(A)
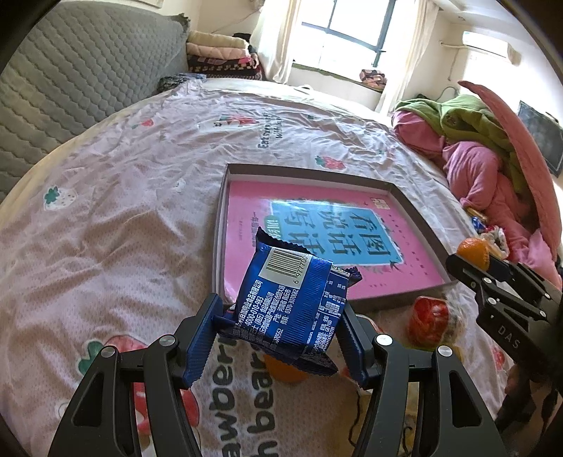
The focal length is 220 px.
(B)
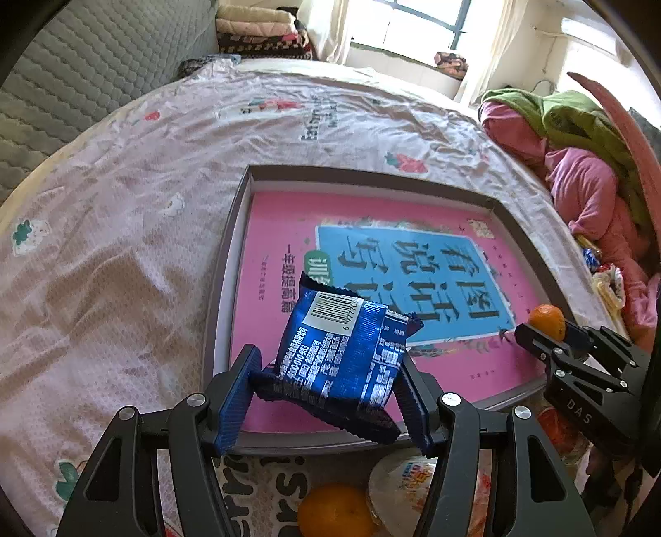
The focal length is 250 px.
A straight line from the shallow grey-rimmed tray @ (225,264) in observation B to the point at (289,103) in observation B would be 42.1 cm long.
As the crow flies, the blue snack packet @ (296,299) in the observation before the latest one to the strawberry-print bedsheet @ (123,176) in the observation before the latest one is 32.8 cm.
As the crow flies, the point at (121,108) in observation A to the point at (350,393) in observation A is 106.8 cm.
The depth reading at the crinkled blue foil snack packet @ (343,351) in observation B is 9.7 cm.
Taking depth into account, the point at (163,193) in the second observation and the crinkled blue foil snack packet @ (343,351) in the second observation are 22.6 cm apart.
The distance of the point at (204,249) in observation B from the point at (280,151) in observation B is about 17.9 cm.
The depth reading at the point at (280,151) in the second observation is 28.8 cm.
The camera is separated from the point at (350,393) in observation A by 14.1 cm.
